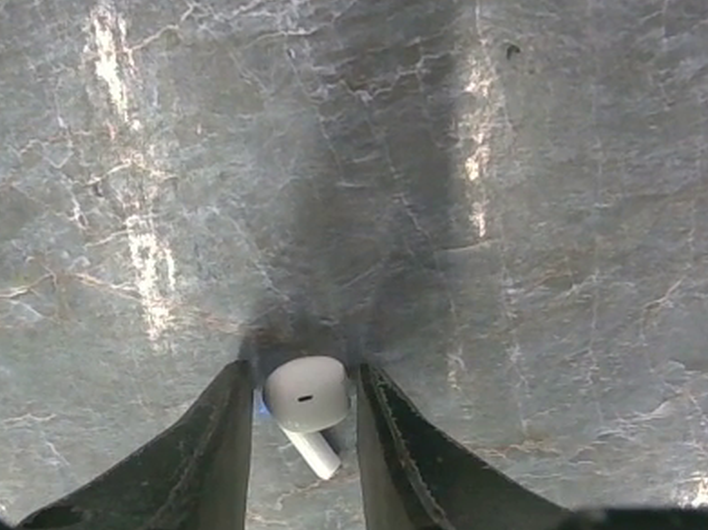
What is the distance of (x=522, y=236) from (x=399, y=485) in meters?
0.068

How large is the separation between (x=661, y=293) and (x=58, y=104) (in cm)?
12.2

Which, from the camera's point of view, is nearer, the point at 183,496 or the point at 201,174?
the point at 183,496

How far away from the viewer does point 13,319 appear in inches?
5.79

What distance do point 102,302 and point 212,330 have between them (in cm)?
2.4

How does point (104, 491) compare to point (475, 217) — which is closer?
point (104, 491)

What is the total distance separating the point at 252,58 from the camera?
0.413ft

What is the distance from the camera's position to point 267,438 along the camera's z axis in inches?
6.23

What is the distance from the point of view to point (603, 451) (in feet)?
0.518

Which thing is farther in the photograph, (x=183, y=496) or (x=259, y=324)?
(x=259, y=324)

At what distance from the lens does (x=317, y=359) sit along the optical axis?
5.68 inches

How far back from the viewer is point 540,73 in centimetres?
12.7

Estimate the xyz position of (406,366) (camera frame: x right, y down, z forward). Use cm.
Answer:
(1.1, 2.1, 15.0)

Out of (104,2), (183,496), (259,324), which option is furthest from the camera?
(259,324)

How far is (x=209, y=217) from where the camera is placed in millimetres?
138

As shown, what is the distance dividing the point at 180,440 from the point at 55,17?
7.8 cm

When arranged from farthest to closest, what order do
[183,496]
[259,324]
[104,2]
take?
[259,324] → [104,2] → [183,496]

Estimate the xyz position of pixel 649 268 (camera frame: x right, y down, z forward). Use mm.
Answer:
(57, 1, 141)

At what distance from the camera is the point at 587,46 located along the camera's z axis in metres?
0.125

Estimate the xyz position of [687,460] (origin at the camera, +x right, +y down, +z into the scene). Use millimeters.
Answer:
(73, 43, 159)

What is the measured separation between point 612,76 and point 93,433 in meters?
0.131

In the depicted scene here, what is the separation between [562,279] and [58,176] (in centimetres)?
10.1

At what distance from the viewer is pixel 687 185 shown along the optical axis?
13.4 centimetres
